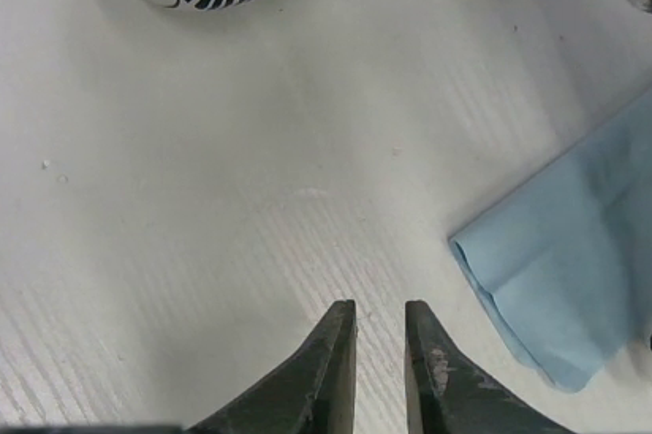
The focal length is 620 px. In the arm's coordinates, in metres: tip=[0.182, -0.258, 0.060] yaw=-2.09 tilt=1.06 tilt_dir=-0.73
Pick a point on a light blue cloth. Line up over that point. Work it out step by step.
Light blue cloth: at (573, 263)
Going straight down, the gripper lands at: (324, 316)
Gap right in the picture ≈ 0.095 m
Gap up in the picture ≈ 0.020 m
Picture right, in the arm's axes = (cos(yaw), sin(yaw)) = (cos(-2.09), sin(-2.09)) = (-0.496, -0.868)
Picture up, in the arm's axes = (-sin(yaw), cos(yaw)) = (0.868, -0.496)
Move = gap right · picture right + gap up · picture up = 0.095 · (-0.496, -0.868) + 0.020 · (0.868, -0.496) = (-0.030, -0.092) m
Target = tip + move = (0.182, -0.258) + (-0.030, -0.092) = (0.152, -0.350) m
Length of the move = √((-0.030)² + (-0.092)²) = 0.097 m
Lined up to begin with (within 0.02 m)? 0.097 ≥ 0.02, so no
